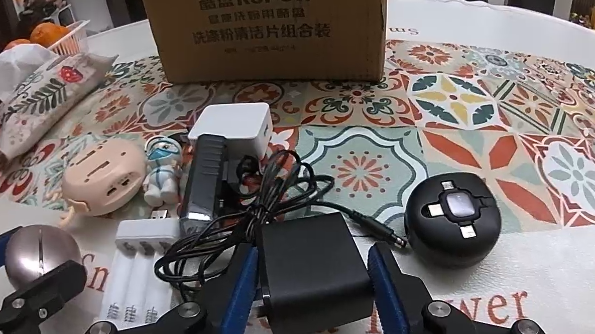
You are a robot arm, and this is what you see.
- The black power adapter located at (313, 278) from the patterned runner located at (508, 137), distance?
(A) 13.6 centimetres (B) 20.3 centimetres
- B
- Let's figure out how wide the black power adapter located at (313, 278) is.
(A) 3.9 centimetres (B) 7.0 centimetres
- A
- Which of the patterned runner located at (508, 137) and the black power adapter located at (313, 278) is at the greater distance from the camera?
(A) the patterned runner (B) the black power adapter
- A
